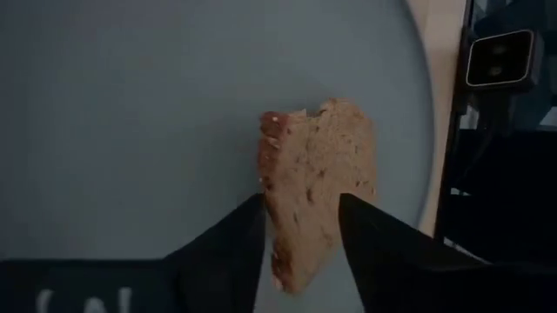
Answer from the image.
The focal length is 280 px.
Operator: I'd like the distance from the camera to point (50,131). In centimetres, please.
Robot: 10.1
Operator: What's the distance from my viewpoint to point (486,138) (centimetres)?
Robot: 24.7
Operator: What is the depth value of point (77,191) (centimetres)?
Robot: 10.7
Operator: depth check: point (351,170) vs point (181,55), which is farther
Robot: point (351,170)
